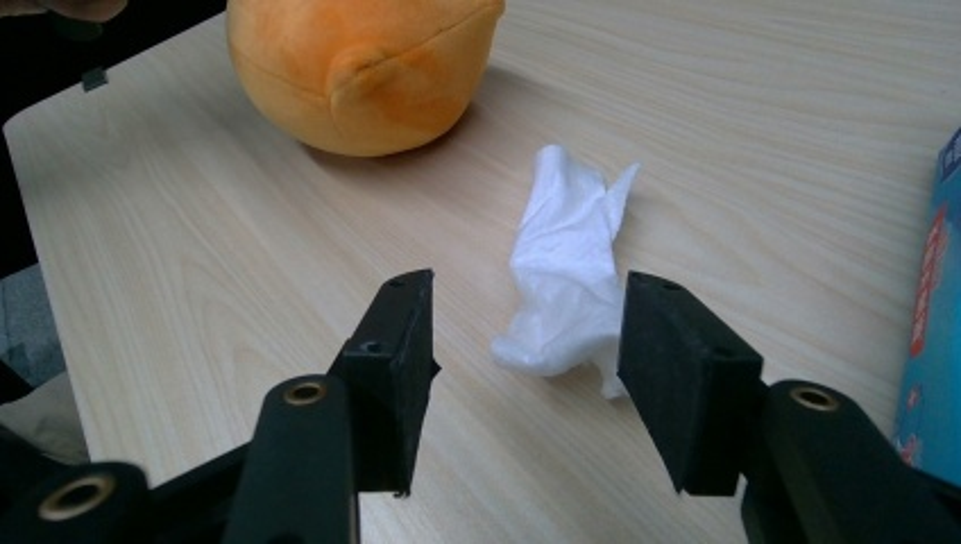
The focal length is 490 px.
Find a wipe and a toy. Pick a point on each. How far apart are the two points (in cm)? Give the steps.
Wipe: at (563, 334), depth ≈ 15.8 cm
Toy: at (359, 69), depth ≈ 21.5 cm
Offset across the image ≈ 13.5 cm
Depth offset = 21.5 - 15.8 = 5.7 cm
Distance = sqrt(offset across the image^2 + depth offset^2) = sqrt(13.5^2 + 5.7^2) = 14.7 cm
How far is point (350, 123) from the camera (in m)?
0.233
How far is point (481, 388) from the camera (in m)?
0.185
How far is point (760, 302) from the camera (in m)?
0.183
